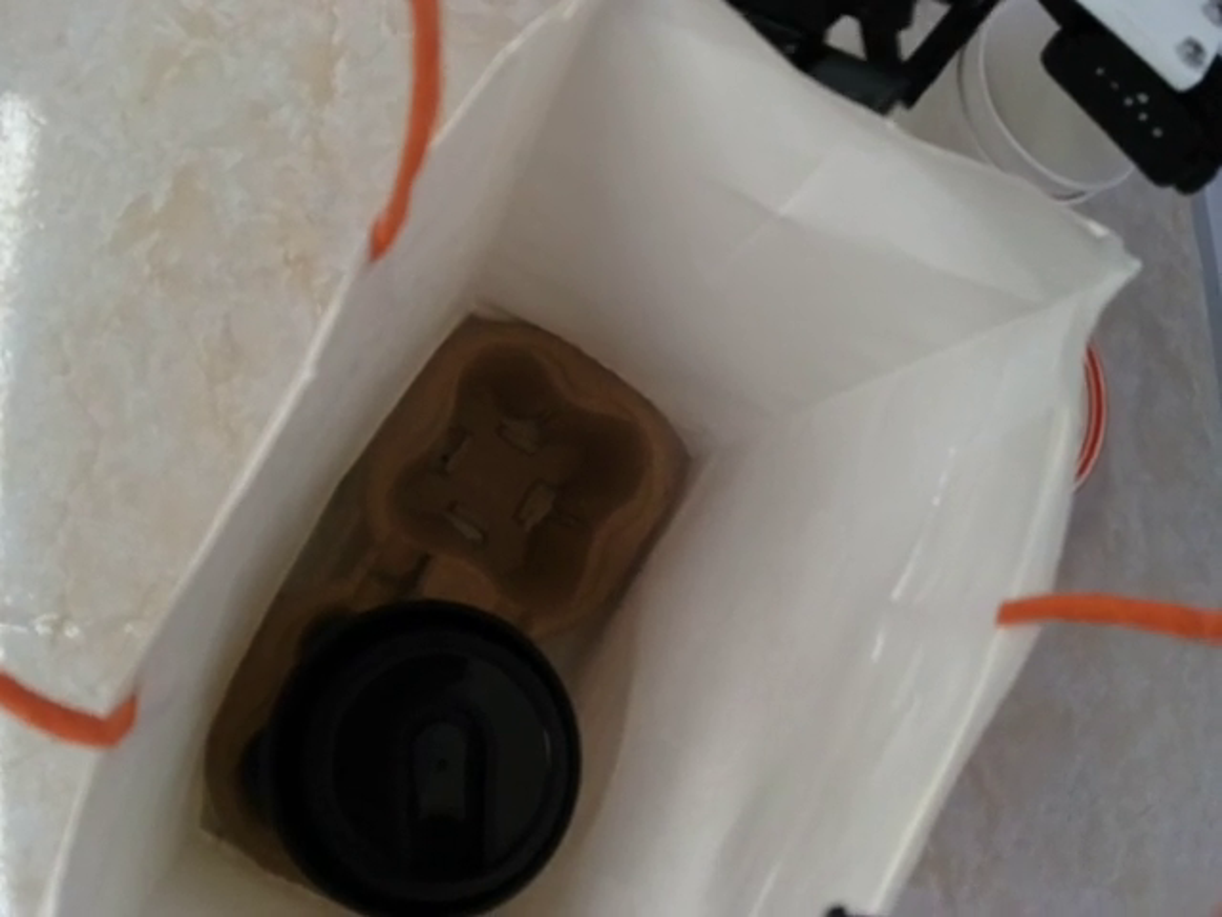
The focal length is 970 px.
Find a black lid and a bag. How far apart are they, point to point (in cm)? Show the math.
Black lid: at (422, 768), depth: about 24.8 cm
Bag: at (854, 314), depth: about 23.4 cm
Offset in the image plane: about 16.0 cm
Depth offset = 24.8 - 23.4 = 1.4 cm
Distance = sqrt(offset in the image plane^2 + depth offset^2) = sqrt(16.0^2 + 1.4^2) = 16.1 cm
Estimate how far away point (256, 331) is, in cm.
38.0
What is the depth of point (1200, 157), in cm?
20.3
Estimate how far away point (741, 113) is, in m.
0.195
